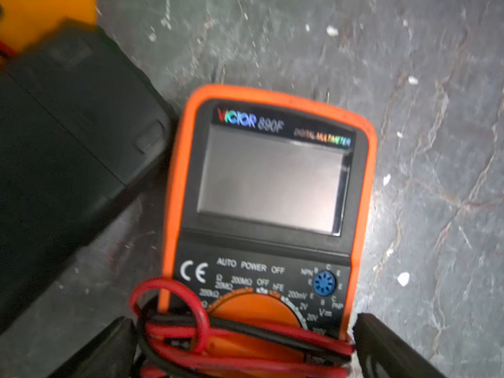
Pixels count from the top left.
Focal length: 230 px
Is the orange Victor multimeter at x=268, y=181 at a distance of less than 2 centimetres from the tips of the gripper fingers? Return a boolean. False
How far do I need to slide sideways to line up with the black case at x=19, y=199 (centimetres)? Left: 8 centimetres.
Depth estimate for the black case at x=19, y=199, please. [centimetres] About 9 centimetres.
Homework: in the wrist camera image, how far above or below the gripper axis is the black case at x=19, y=199 (centimetres)? Up: 5 centimetres.
